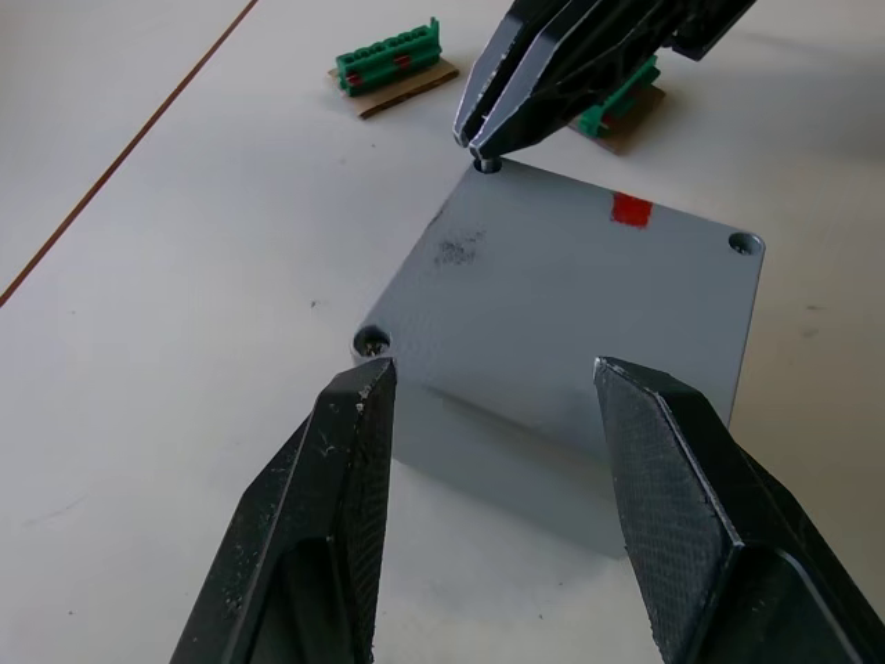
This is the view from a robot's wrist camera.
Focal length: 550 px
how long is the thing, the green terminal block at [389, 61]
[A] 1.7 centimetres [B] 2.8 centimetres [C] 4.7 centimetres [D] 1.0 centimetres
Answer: C
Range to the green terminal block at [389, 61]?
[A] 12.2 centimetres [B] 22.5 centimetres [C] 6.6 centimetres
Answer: B
